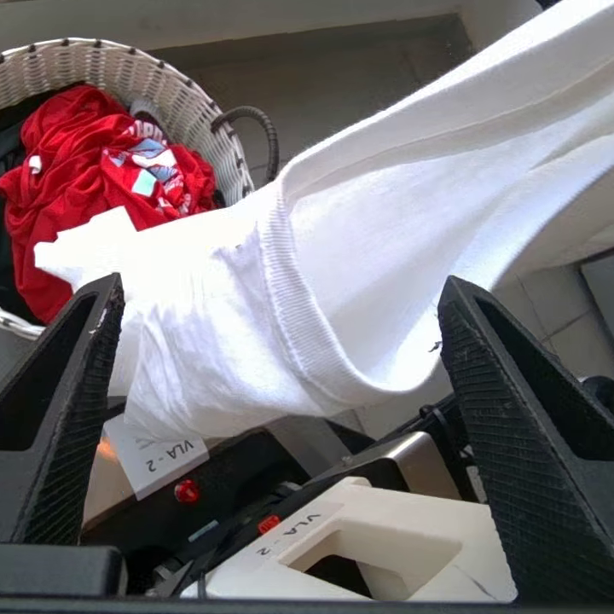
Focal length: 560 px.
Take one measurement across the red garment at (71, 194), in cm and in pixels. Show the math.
True span ≈ 23.3 cm
Opposite edges: (10, 237), (161, 132)
Span in the image = √((161 − 10)² + (237 − 132)²) = 184 px
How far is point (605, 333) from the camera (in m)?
1.40
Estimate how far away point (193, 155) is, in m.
0.71
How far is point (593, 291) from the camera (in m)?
1.42
